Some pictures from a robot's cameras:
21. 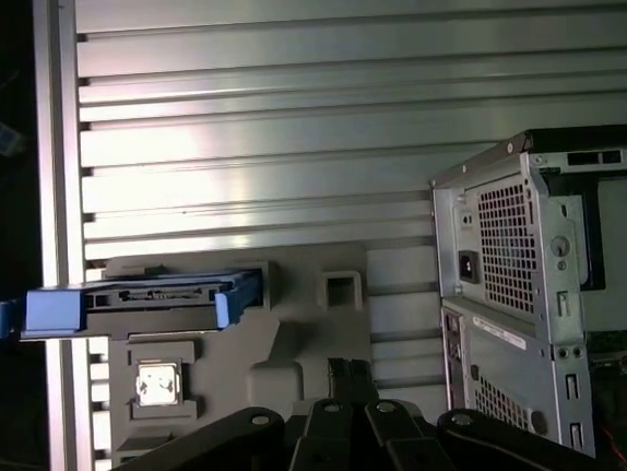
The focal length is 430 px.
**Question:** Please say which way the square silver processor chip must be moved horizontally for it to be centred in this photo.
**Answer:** right

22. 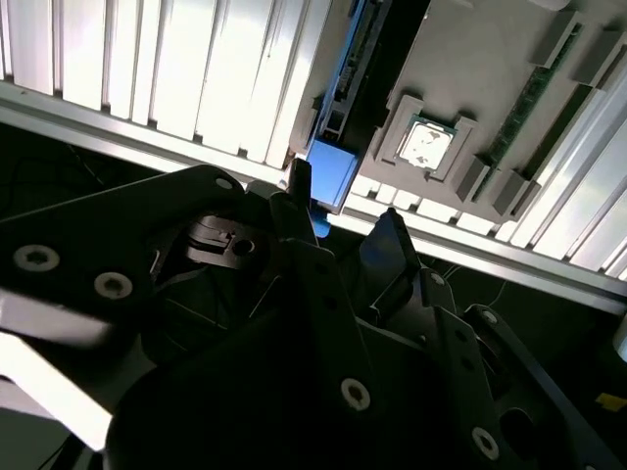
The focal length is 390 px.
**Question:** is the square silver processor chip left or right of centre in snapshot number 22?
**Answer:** right

